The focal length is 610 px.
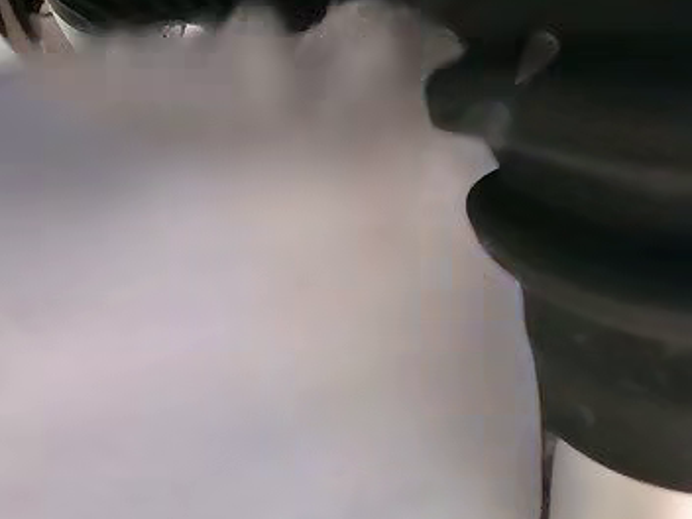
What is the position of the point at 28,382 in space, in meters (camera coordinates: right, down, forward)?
(-0.060, 0.023, 0.112)

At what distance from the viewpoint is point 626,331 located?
0.08 m

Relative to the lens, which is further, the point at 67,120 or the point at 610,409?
the point at 67,120

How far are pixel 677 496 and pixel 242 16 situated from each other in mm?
103

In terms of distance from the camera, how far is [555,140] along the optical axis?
2.71 inches

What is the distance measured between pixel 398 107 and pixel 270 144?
24 millimetres

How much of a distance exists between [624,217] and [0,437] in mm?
110

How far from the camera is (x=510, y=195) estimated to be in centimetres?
8.0

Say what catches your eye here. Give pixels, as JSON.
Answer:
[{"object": "cloth", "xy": [57, 400]}]

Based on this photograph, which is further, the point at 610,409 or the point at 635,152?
the point at 610,409

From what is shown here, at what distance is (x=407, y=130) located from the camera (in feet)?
0.40

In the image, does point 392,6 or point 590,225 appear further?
point 392,6

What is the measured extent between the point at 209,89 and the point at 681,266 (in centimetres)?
8.1

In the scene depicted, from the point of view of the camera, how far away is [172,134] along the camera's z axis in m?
0.11

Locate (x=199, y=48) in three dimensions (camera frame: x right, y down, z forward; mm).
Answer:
(-25, -36, 112)

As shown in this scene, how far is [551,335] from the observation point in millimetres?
87

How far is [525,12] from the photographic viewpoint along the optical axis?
0.07 metres

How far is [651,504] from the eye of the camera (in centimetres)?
9.3
